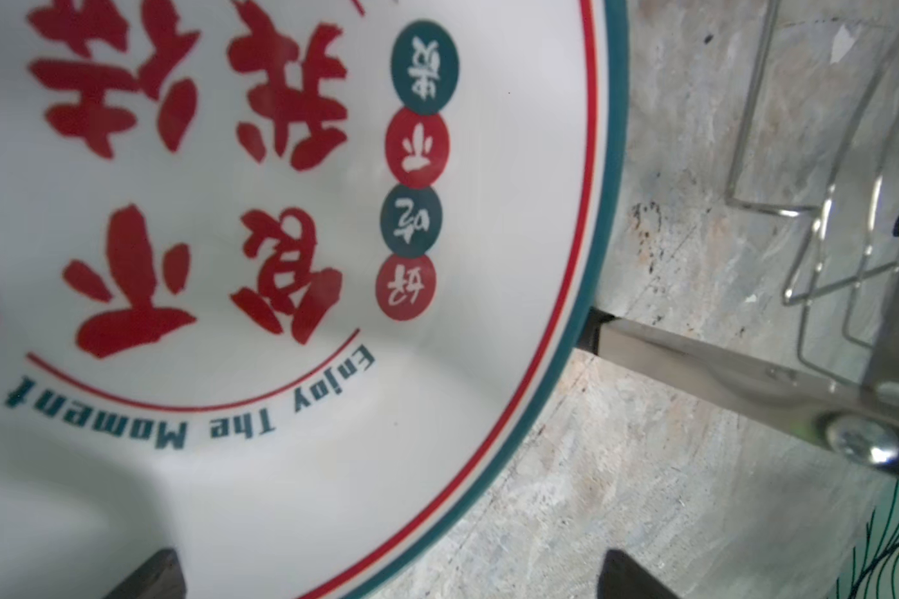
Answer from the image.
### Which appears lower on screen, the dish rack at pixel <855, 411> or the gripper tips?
The gripper tips

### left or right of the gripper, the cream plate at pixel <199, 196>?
Left

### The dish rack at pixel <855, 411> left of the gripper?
No

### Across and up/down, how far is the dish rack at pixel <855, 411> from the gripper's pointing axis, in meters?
Right 0.100 meters / up 0.030 meters

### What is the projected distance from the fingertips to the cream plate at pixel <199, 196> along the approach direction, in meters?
0.030 meters

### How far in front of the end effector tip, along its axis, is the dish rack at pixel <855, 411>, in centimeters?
1.2 centimeters

